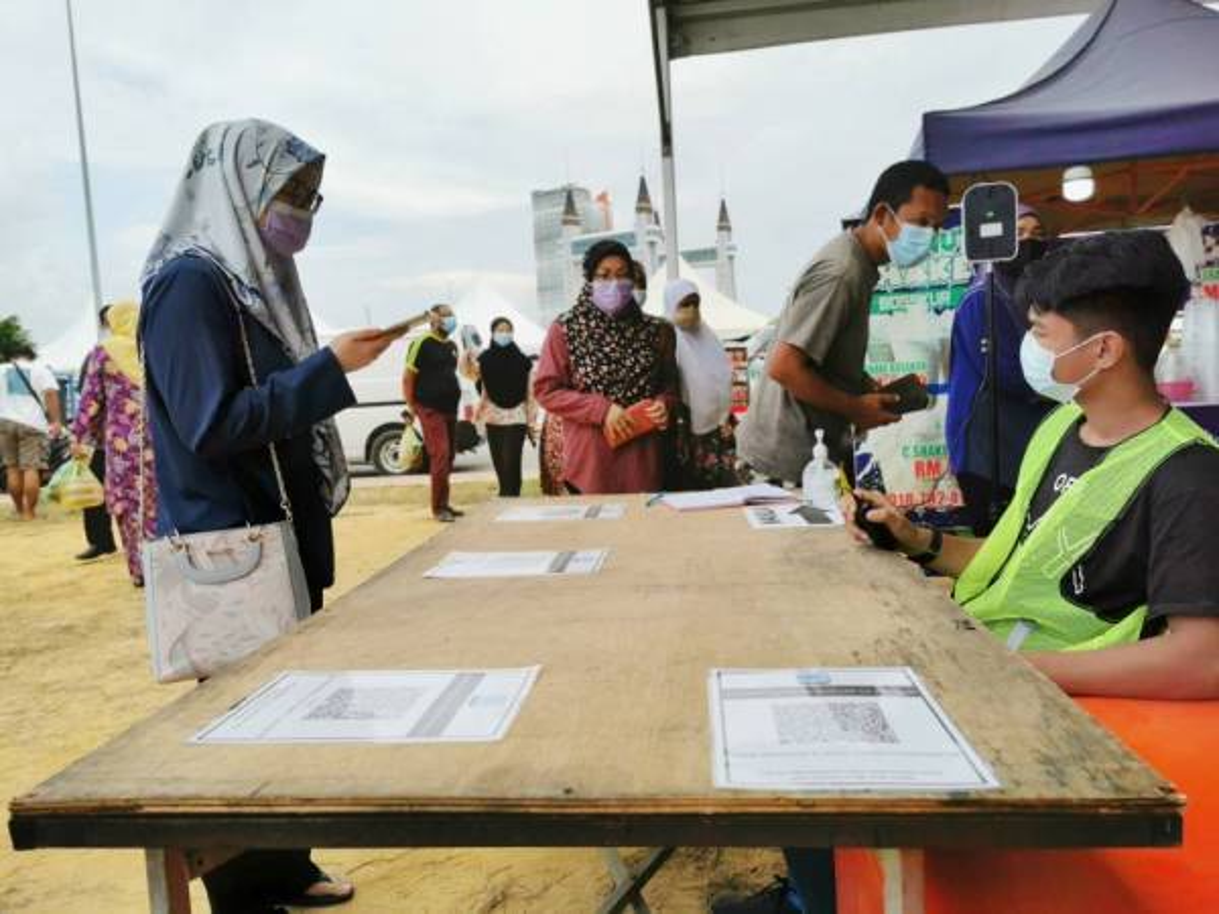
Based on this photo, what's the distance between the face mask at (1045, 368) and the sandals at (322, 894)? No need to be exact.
I get 1.4m.

